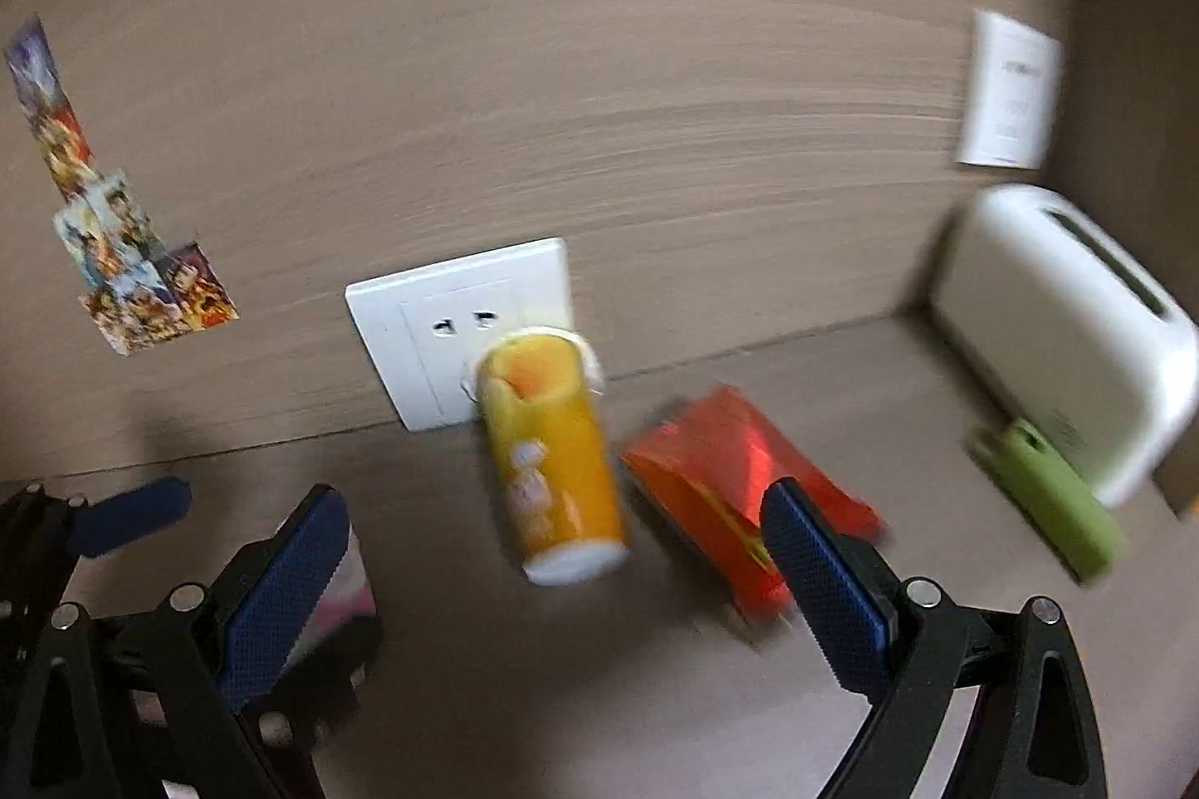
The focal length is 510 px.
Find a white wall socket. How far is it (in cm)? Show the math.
Location: (428, 322)
Endpoints: (373, 361), (572, 313)
Apparent size = sqrt((572 - 373)^2 + (361 - 313)^2) = 205 px
True size: about 8.3 cm
Depth = focal length * true size / apparent size = 510 * 8.3 / 205 = 20.6 cm
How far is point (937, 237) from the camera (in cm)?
22.0
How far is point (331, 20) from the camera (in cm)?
12.1
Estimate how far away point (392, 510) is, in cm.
19.2
